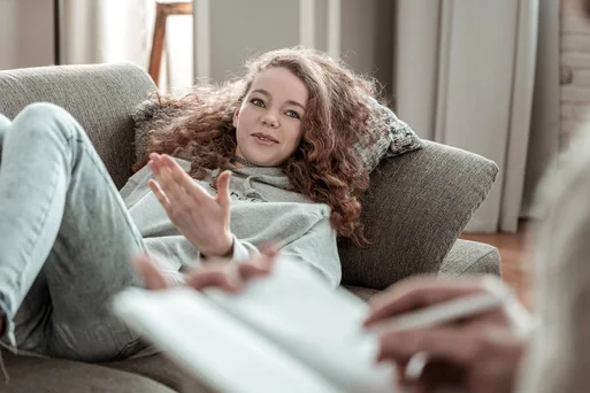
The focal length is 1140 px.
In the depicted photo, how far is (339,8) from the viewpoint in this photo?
14.1 feet

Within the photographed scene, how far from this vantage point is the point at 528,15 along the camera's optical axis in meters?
4.04

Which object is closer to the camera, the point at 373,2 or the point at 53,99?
the point at 53,99

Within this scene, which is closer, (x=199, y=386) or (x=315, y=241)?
(x=199, y=386)

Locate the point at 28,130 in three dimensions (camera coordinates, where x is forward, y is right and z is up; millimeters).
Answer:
(1777, -414, 103)

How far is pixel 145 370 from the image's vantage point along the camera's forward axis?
5.96ft

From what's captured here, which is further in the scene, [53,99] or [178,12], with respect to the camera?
[178,12]

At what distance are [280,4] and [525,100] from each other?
0.98 m

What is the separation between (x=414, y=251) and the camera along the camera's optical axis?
2215 mm

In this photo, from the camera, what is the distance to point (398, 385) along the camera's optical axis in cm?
91

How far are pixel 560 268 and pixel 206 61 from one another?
3.70 meters

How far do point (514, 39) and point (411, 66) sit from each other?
387mm

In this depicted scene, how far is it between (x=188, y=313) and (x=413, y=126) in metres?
3.39

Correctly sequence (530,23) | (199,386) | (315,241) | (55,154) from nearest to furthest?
(199,386) < (55,154) < (315,241) < (530,23)

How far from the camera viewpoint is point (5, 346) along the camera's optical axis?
1.82 meters

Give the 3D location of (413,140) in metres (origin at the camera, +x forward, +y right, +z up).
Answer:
(2.38, 0.25, 0.12)

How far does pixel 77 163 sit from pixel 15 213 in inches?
7.6

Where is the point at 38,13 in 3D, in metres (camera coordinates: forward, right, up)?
(4.62, -1.03, 0.74)

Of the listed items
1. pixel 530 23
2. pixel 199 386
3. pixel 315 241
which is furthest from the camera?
pixel 530 23

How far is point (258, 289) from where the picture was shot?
1.00 metres

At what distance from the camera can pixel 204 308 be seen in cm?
94

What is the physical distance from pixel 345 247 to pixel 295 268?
1233 millimetres

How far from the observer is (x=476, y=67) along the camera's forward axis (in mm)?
4126
